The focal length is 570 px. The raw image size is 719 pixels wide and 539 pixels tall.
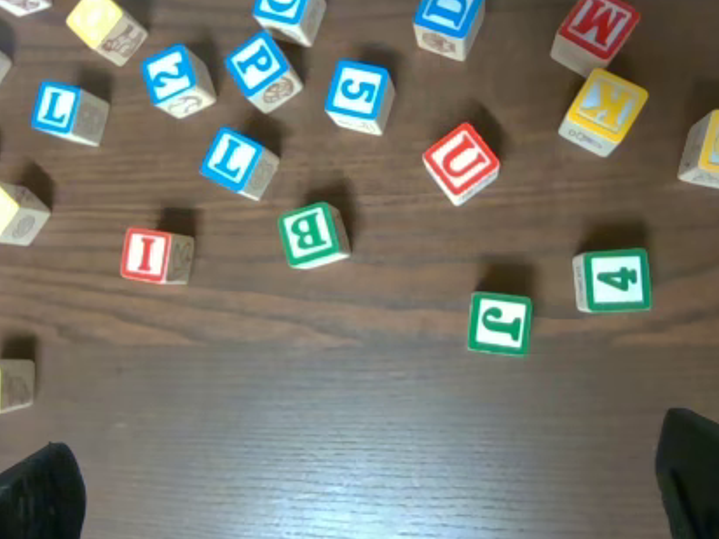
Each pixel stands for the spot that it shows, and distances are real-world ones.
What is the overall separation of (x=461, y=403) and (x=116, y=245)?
0.242 m

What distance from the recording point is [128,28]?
1.155ft

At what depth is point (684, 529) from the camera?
8.9 cm

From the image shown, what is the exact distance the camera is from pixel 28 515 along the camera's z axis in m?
0.080

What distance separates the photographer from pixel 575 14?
0.291 meters

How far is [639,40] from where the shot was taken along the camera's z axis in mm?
313

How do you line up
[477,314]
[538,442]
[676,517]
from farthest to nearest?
[538,442]
[477,314]
[676,517]

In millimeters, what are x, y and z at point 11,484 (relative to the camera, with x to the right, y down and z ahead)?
(-48, 30, 77)

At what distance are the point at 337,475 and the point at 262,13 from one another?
273 millimetres

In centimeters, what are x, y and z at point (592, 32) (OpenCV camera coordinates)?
(11.9, -12.1, 28.9)

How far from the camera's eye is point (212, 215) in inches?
14.06

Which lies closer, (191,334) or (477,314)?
(477,314)

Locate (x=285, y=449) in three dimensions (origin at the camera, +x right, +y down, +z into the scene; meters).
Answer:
(-0.045, 0.108, 0.341)

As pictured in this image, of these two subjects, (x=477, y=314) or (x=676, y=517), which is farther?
(x=477, y=314)

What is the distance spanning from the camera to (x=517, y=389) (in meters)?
0.317

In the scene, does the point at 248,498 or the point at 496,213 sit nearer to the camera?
the point at 496,213

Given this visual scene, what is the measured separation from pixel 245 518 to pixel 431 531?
0.113 metres

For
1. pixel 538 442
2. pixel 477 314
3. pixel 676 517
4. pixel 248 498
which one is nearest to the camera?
pixel 676 517

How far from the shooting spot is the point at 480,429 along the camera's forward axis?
1.049ft

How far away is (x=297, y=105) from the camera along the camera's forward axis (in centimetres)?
34.9

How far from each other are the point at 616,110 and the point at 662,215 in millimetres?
65

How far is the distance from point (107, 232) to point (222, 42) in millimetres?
145

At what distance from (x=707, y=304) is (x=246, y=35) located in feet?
1.021
